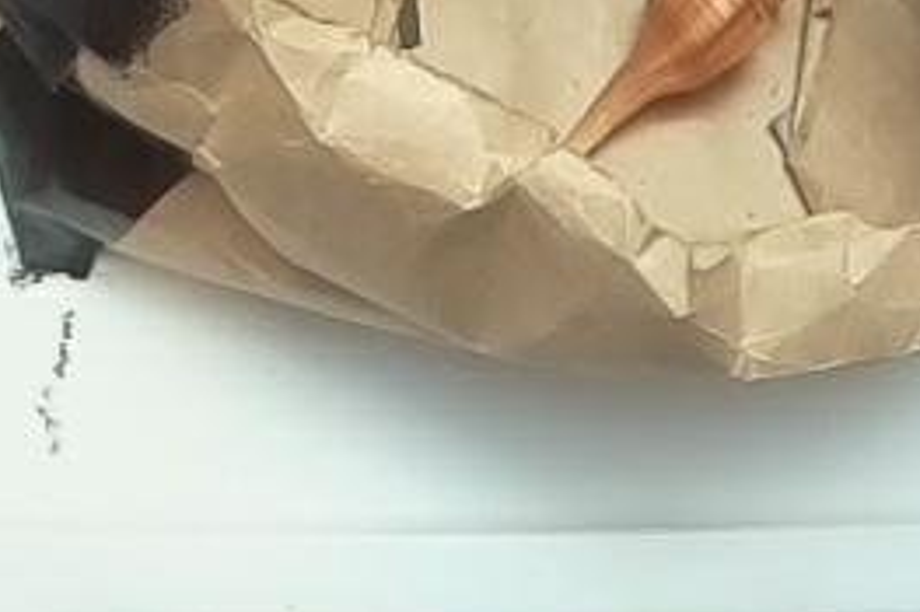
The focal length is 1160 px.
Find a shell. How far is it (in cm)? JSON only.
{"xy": [697, 12], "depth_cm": 27.8}
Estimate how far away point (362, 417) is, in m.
0.29
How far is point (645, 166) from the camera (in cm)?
29.3
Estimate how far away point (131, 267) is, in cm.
29.1
